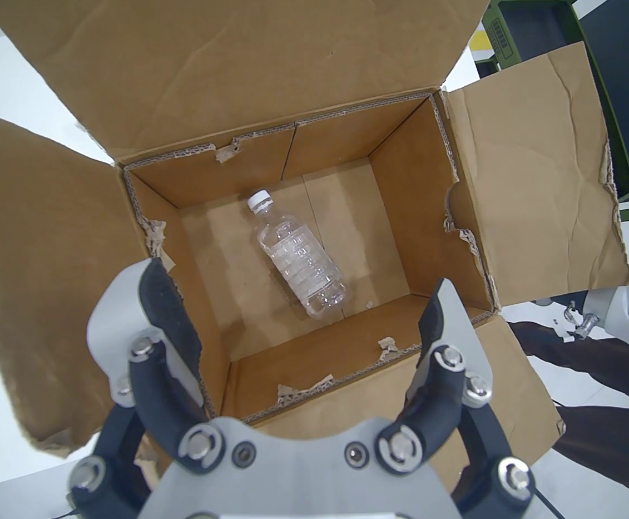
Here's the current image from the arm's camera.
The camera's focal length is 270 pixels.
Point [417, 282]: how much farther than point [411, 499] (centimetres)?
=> It's 34.4 cm farther away.
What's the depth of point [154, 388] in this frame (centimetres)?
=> Somewhere near 6.9 cm.
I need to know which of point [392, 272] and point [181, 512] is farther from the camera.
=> Probably point [392, 272].
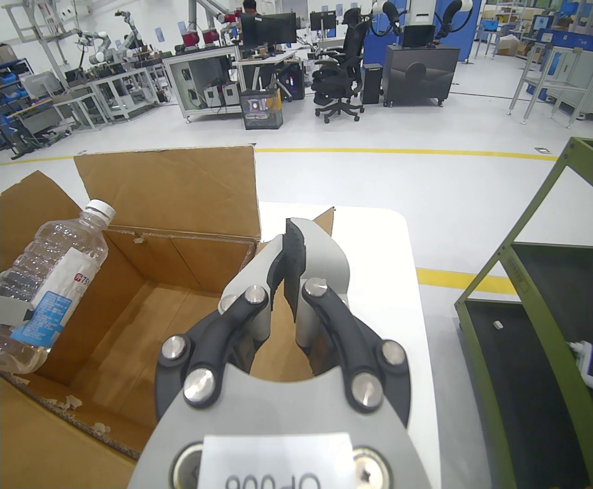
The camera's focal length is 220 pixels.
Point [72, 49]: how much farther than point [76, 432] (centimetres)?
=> It's 357.7 cm farther away.
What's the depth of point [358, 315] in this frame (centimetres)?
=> Somewhere near 37.5 cm.
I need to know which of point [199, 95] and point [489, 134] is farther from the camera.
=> Probably point [199, 95].
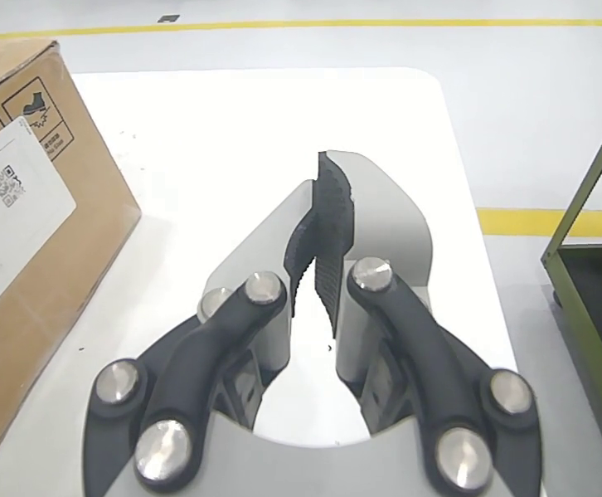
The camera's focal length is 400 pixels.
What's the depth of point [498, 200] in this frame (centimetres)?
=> Somewhere near 112.9 cm.
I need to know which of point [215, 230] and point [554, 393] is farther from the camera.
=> Probably point [554, 393].
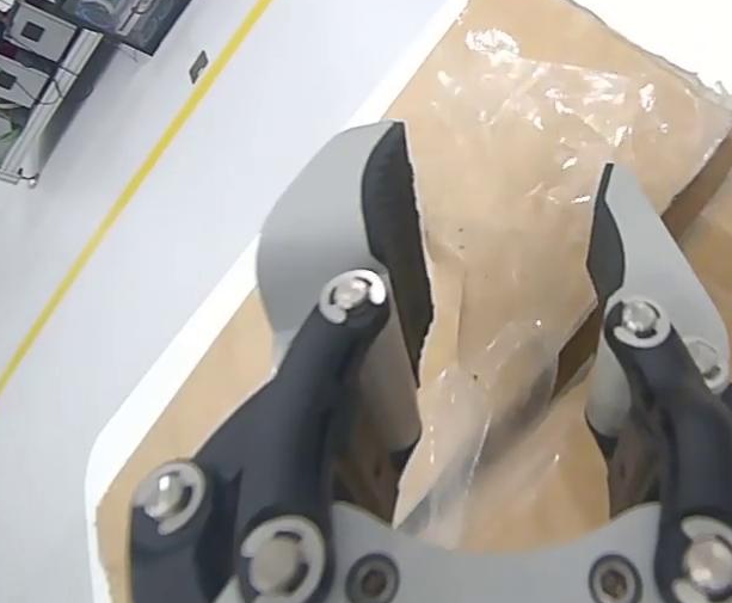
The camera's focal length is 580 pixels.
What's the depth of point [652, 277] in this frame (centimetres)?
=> Somewhere near 9.6 cm.
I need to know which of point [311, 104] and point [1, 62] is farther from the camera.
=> Probably point [1, 62].
